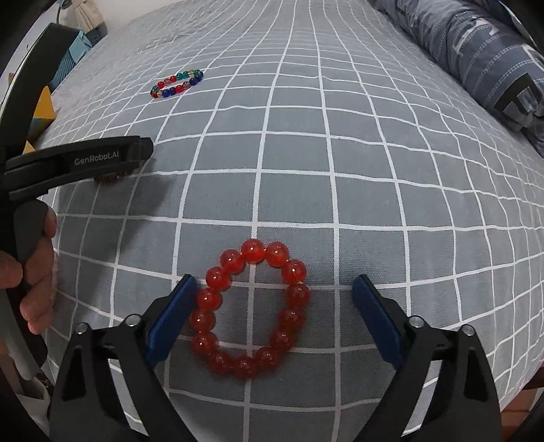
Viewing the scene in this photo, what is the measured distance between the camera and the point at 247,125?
156 mm

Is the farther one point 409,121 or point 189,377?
point 409,121

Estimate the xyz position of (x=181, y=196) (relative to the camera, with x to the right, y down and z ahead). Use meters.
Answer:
(-0.066, -0.018, 0.132)

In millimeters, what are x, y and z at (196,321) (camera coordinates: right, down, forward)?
(-45, 56, 102)

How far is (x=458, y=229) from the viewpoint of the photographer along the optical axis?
120 mm

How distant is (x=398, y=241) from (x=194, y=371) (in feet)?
0.486

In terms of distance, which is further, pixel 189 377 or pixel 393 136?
pixel 393 136

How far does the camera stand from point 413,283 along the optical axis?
109mm

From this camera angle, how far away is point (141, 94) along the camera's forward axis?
7.88 inches

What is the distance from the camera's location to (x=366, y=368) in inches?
3.53

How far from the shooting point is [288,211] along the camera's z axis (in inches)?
5.05

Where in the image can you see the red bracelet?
(250,311)

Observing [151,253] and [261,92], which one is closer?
[151,253]

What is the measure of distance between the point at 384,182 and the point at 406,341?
0.359ft

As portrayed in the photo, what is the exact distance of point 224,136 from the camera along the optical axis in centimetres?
15.2

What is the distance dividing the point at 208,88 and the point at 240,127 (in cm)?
8.8

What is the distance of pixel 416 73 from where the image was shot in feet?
0.752

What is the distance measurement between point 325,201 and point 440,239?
93mm
